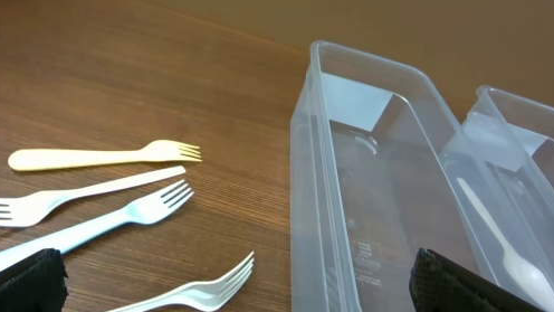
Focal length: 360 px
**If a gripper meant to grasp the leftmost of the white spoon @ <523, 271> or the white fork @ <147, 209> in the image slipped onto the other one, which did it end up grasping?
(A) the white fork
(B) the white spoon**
(B)

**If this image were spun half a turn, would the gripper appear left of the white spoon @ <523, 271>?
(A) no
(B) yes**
(A)

